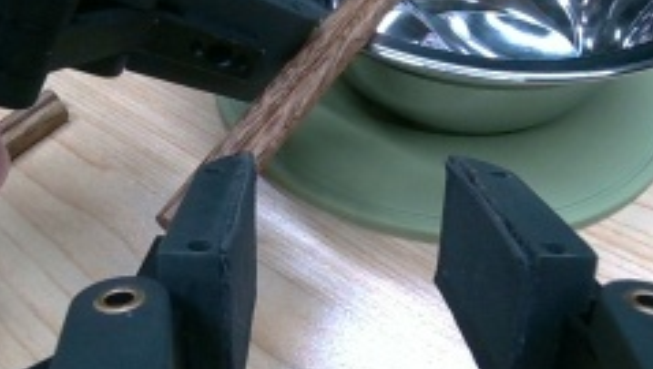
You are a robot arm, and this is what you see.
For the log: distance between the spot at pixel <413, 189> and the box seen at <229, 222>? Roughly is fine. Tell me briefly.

I don't see the box anywhere in the frame.

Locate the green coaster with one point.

<558, 168>

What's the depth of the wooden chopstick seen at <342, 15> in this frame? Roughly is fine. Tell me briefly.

Depth: 0.13 m.

